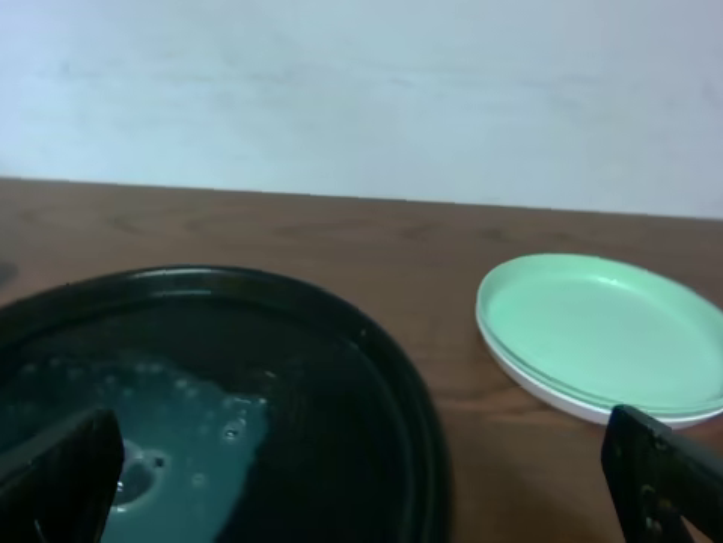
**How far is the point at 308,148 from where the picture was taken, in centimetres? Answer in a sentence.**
Looking through the camera, the point at 308,148 is about 59.1 cm away.

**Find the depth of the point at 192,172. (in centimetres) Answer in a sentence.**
Along the camera's viewing axis, the point at 192,172 is 61.9 cm out.

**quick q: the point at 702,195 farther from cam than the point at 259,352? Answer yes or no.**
Yes.

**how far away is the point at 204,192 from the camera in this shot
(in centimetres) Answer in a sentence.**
From the look of it, the point at 204,192 is 62.4 cm from the camera.

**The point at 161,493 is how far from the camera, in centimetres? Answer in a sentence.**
In this image, the depth of the point at 161,493 is roughly 25.8 cm.

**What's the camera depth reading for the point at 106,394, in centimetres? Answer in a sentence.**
Along the camera's viewing axis, the point at 106,394 is 31.8 cm out.

